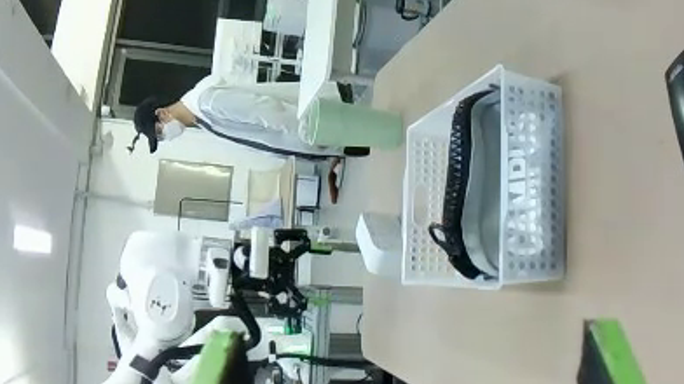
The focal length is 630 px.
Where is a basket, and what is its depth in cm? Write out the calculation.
Location: (533, 210)
Endpoints: (483, 77), (483, 288)
Size in the image = 288 - 77 = 211 px
Real size ~ 21.2 cm
Depth = focal length * real size / size in the image = 630 * 21.2 / 211 = 63.3 cm
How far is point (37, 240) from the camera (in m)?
3.73
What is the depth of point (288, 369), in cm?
239.4
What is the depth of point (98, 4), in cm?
455.9
